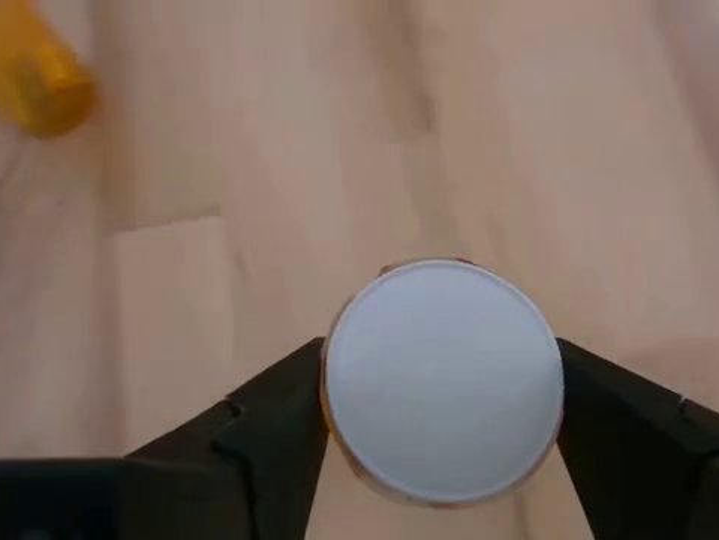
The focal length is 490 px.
the white cap at pixel (x=447, y=375) how wide

approx. 44 mm

